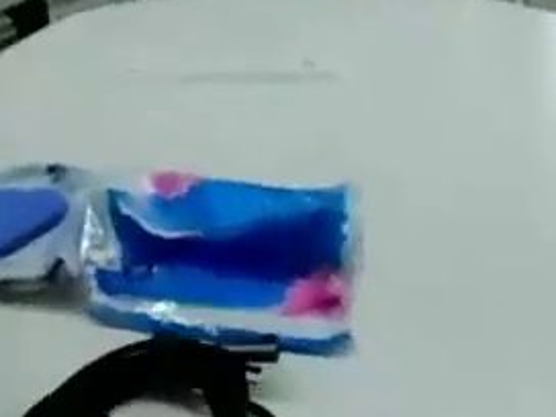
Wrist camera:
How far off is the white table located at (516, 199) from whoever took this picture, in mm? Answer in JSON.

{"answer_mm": 253}

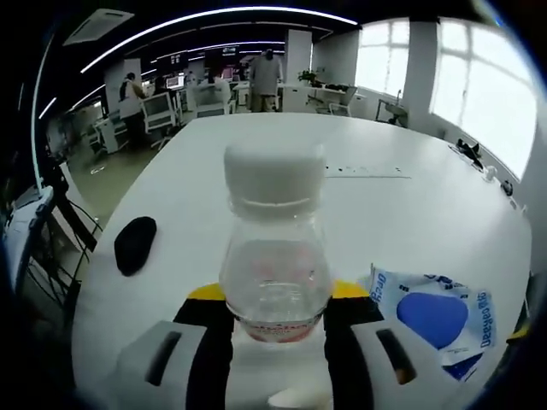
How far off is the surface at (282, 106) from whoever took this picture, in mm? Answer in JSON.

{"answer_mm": 2730}

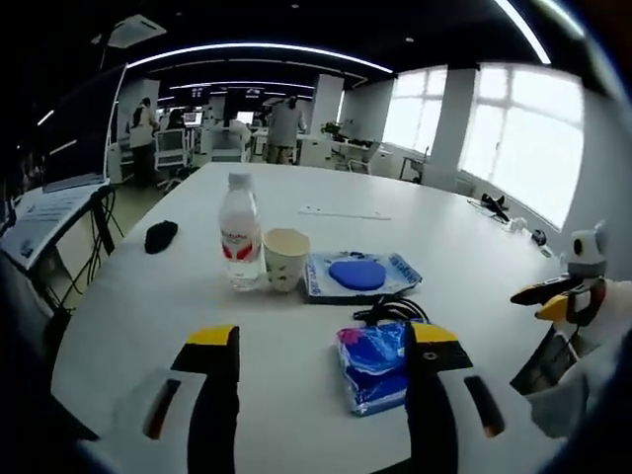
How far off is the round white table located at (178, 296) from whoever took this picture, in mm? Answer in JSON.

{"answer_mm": 248}

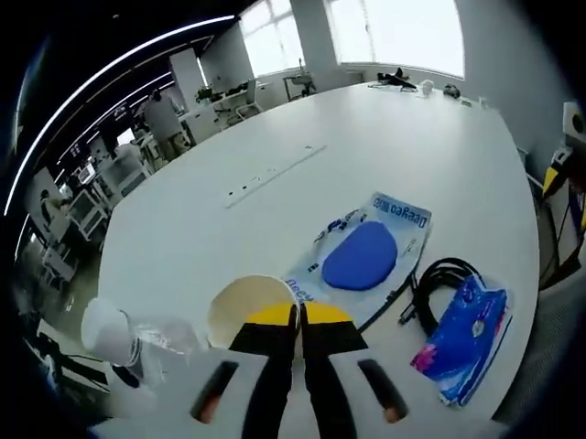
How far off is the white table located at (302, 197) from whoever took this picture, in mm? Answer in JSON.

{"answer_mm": 341}

